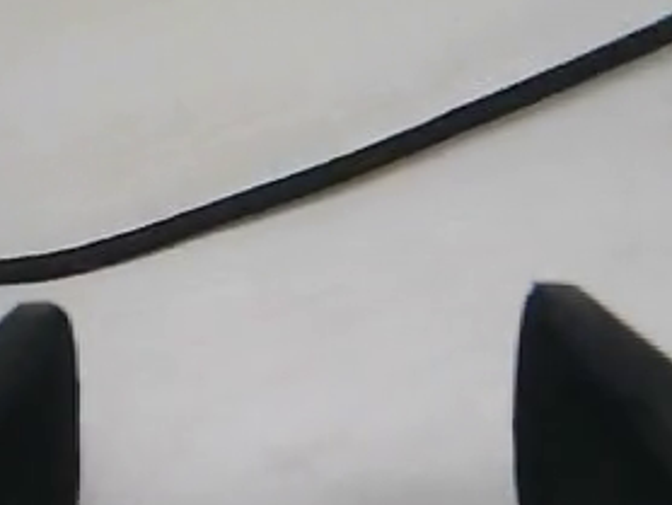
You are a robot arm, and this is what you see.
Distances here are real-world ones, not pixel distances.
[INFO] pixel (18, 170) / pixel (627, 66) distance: 6.6 in
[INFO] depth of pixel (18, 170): 12.9 in
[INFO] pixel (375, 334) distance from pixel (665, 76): 4.0 in
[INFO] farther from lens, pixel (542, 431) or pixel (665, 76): Pixel (665, 76)
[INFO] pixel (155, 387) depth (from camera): 12.3 in
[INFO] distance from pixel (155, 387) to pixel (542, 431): 8.1 in
